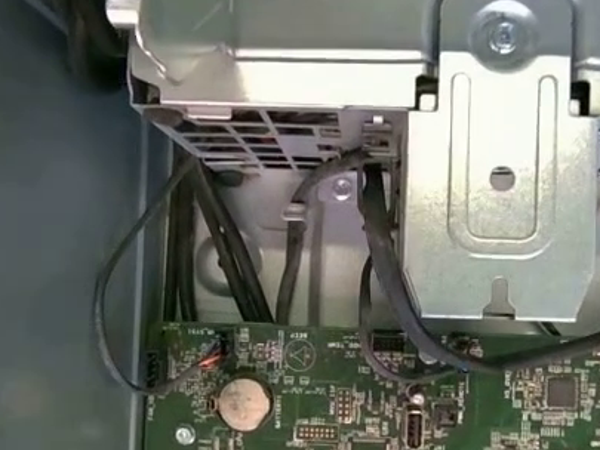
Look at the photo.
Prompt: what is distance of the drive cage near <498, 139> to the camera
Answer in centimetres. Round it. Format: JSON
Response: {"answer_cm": 15}

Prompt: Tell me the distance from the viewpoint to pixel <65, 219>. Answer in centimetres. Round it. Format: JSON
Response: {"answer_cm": 18}

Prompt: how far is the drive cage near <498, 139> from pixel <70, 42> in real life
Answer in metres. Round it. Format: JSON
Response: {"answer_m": 0.11}

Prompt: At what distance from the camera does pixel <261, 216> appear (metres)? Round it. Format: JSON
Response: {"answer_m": 0.25}

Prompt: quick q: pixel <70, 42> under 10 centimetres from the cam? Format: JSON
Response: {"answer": false}

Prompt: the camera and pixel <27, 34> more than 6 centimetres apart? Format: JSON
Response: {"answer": true}

